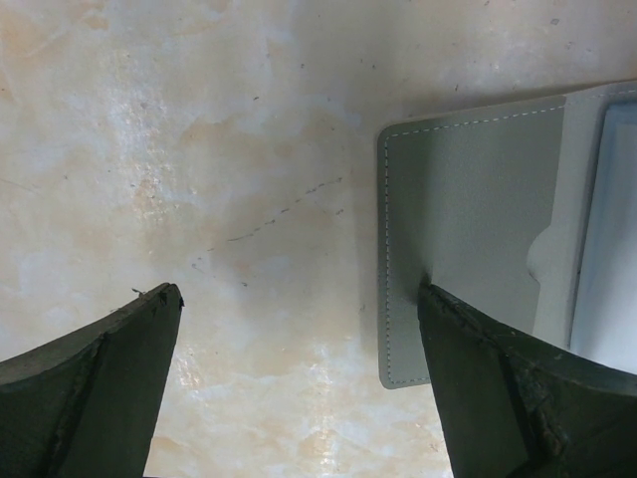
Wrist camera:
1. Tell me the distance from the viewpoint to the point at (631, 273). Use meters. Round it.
0.14 meters.
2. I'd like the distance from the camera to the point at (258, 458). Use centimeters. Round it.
21 centimeters.
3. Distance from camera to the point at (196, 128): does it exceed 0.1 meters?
Yes.
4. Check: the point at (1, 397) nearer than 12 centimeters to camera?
Yes.
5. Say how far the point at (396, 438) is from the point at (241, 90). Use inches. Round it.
7 inches.
